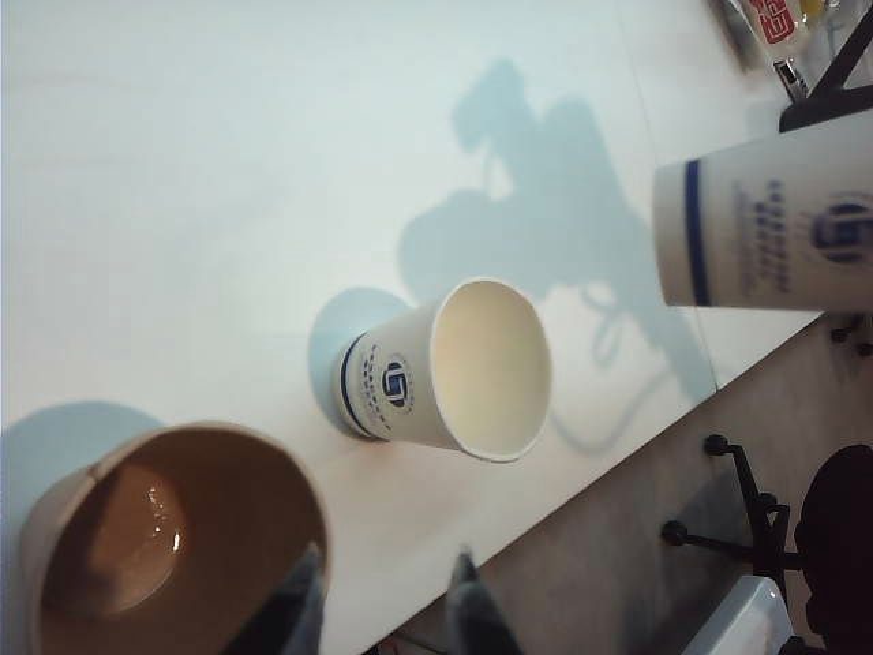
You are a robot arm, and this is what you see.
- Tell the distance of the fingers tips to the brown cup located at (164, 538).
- 17.6 centimeters
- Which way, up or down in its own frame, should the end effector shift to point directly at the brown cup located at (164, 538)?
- down
